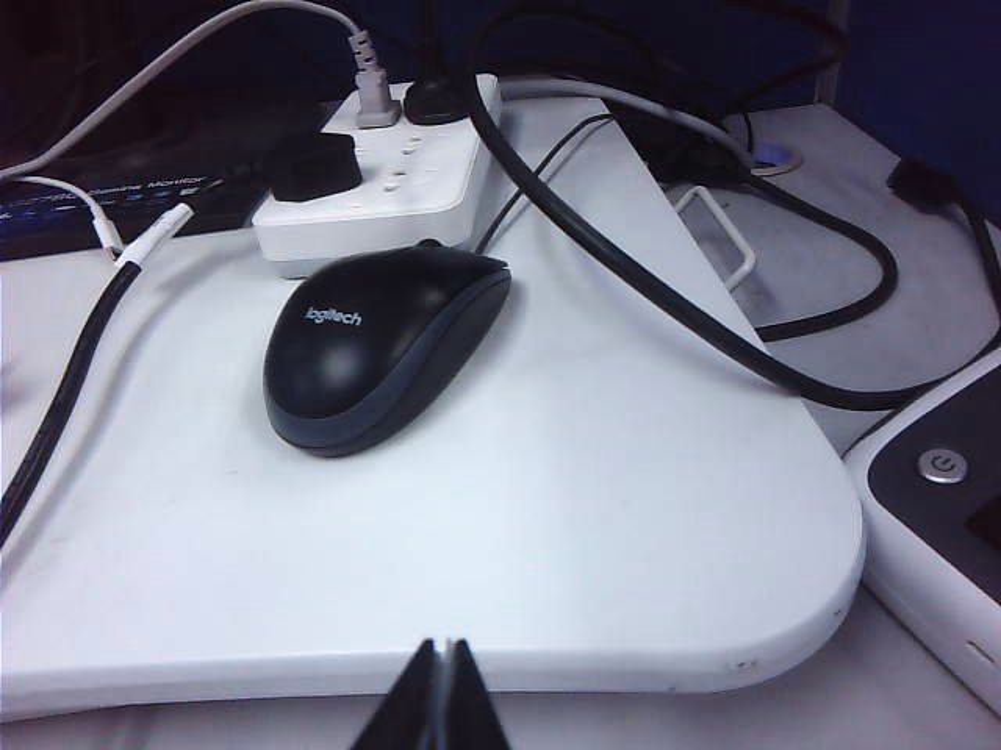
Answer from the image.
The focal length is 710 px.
- will need to grip the black mouse at (x=383, y=350), how wide is it
Tell me briefly.
- Roughly 58mm.
- What's the z-distance of the raised white shelf at (x=595, y=516) from the camera? Tell me briefly.
- Somewhere near 190mm.
- Which is the closer of the two, the white power strip at (x=374, y=188) or the black mouse at (x=383, y=350)? Tell me briefly.
- the black mouse
